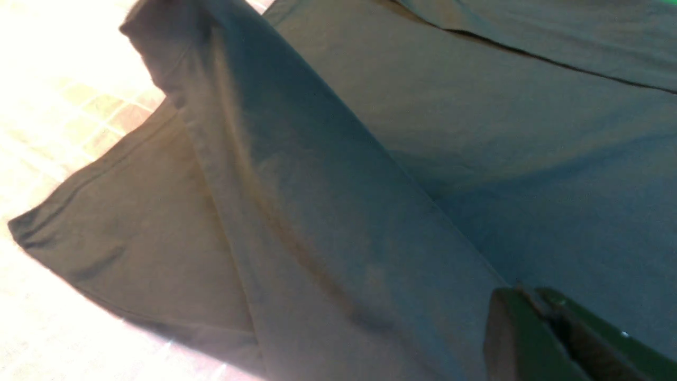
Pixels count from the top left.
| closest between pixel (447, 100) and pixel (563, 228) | pixel (563, 228) |
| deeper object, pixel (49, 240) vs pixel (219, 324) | pixel (49, 240) |
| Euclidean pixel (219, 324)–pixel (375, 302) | 12.6 centimetres |
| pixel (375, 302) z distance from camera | 35.4 centimetres |
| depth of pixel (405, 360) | 33.8 centimetres |
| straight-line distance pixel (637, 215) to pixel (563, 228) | 5.8 centimetres |
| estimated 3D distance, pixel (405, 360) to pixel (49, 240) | 35.0 centimetres |
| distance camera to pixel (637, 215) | 38.3 centimetres |
